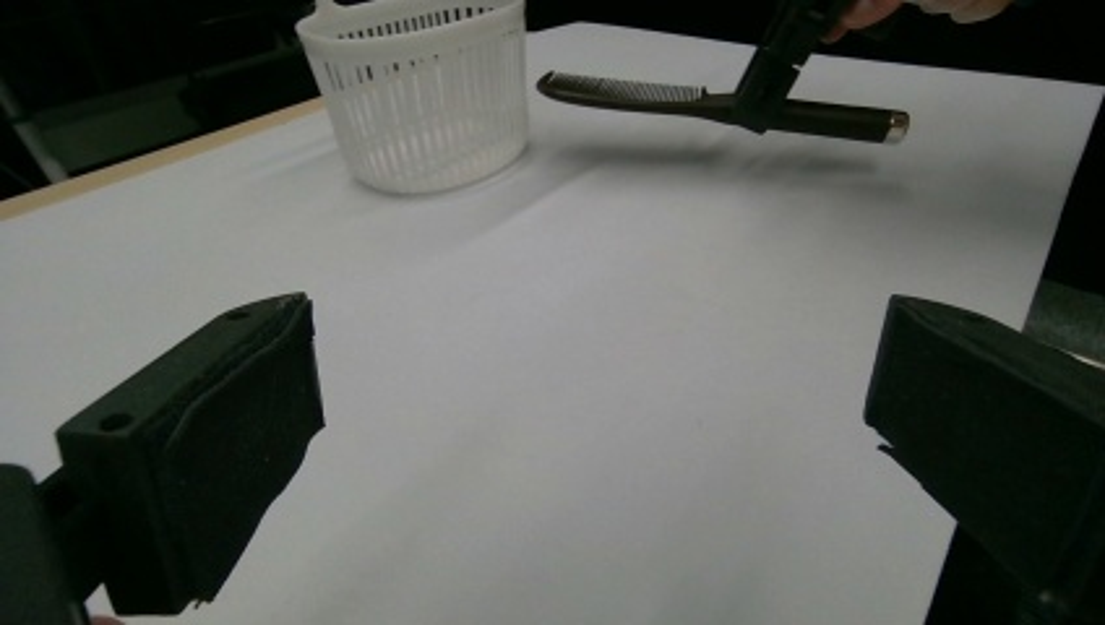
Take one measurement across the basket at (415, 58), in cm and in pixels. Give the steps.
True size ~ 11.9 cm
Opposite edges: (321, 96), (525, 96)
Apparent size = 525 - 321 = 204 px
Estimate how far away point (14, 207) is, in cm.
36.9
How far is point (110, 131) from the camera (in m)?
1.383
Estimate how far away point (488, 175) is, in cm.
36.1
